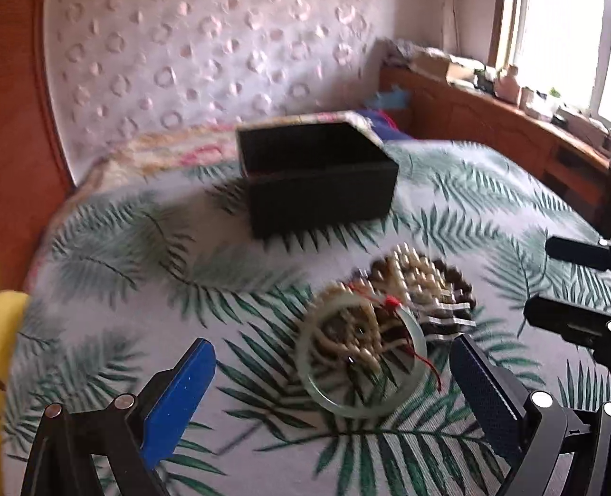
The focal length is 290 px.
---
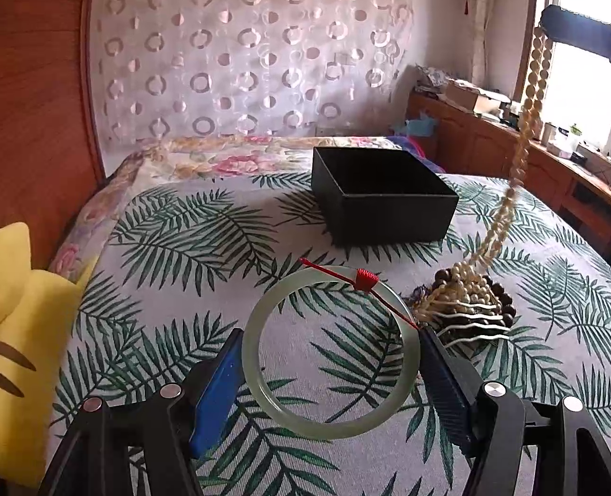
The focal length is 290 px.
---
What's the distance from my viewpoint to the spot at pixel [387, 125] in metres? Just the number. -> 2.15
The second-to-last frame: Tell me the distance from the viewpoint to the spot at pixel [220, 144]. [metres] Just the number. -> 1.17
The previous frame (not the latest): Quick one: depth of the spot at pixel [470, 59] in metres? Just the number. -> 1.42
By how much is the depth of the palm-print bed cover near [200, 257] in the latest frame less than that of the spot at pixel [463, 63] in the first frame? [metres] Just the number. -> 1.08
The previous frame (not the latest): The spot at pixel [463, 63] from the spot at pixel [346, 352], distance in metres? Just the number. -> 1.94
